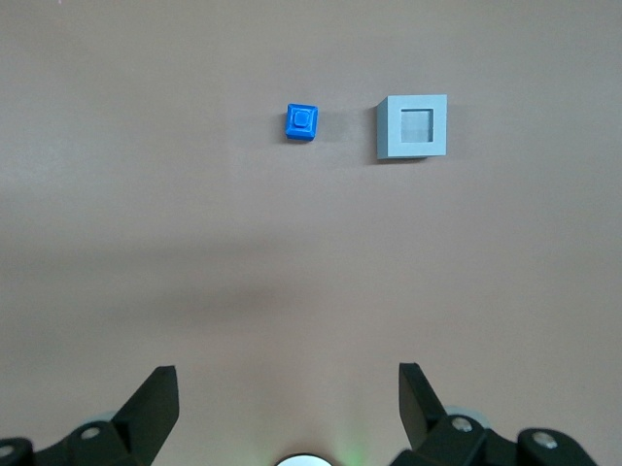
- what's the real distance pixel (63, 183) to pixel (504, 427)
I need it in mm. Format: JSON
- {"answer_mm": 942}
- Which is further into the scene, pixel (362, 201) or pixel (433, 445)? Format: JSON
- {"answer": "pixel (362, 201)"}
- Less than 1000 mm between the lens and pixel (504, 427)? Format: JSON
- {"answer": true}
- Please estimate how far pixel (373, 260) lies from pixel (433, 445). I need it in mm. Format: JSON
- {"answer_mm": 591}
